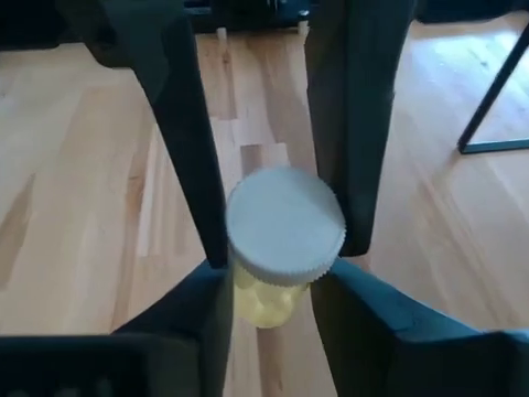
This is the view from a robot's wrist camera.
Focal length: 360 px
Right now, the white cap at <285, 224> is 4 cm from the gripper tips.
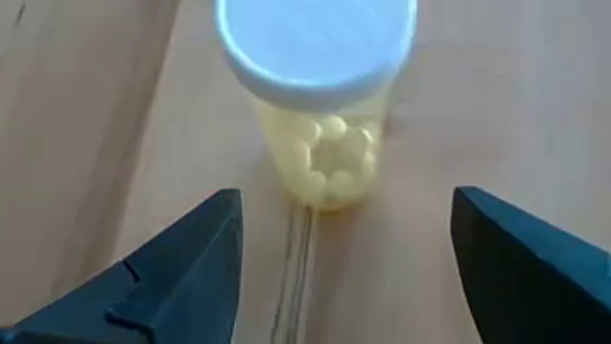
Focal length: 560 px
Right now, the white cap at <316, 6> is 5 cm from the gripper tips.
